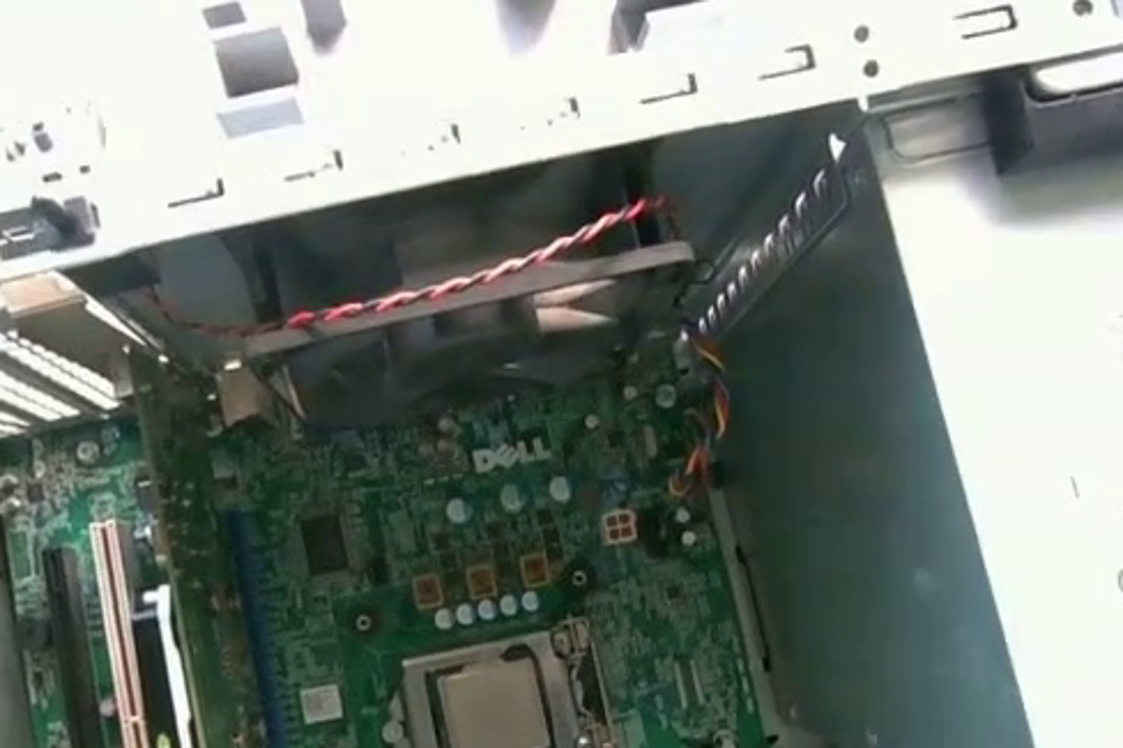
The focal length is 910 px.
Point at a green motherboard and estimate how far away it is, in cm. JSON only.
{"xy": [459, 622], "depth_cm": 31.0}
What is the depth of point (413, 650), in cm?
31.1
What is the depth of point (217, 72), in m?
0.315
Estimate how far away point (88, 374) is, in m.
0.271
